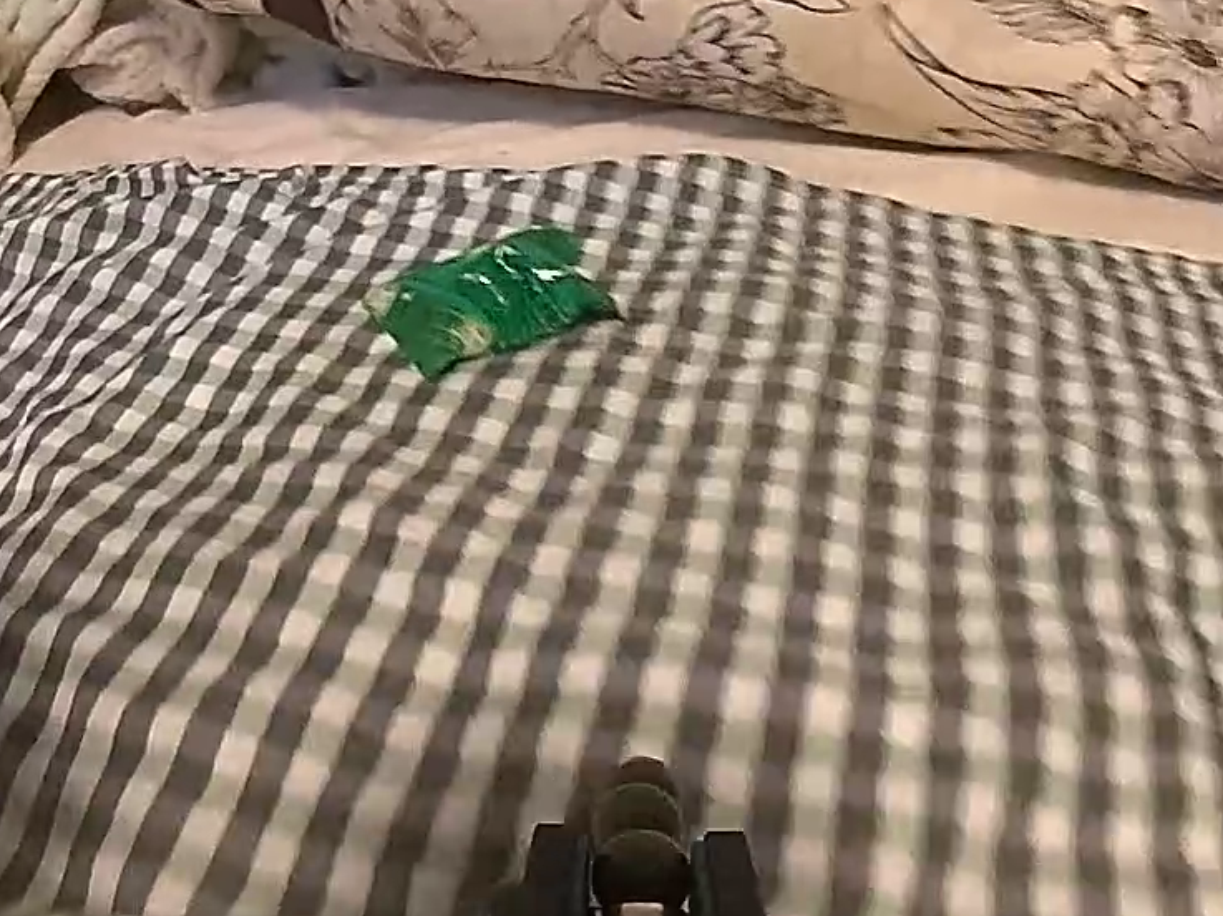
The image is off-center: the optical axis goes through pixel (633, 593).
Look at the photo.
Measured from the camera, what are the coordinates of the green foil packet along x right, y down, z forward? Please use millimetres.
(-49, -94, 342)
